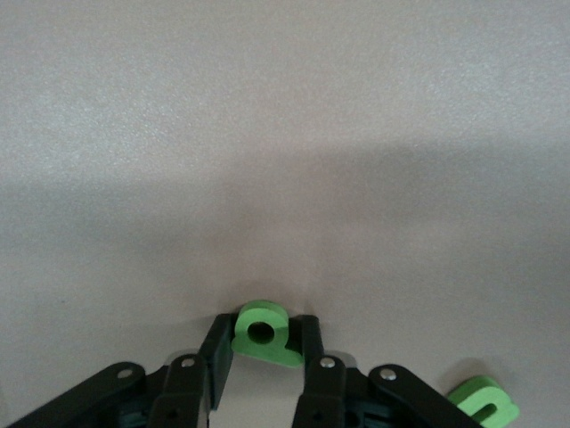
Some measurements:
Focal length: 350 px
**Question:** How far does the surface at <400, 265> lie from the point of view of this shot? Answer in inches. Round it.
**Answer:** approx. 6 inches

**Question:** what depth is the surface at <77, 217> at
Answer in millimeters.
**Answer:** approx. 147 millimeters

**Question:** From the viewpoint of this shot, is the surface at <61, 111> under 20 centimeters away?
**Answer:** yes

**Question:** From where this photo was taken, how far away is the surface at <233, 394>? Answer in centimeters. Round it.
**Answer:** approx. 16 centimeters

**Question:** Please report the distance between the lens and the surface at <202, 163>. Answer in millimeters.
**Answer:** approx. 142 millimeters

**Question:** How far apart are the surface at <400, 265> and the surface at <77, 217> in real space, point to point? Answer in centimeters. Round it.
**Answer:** approx. 14 centimeters

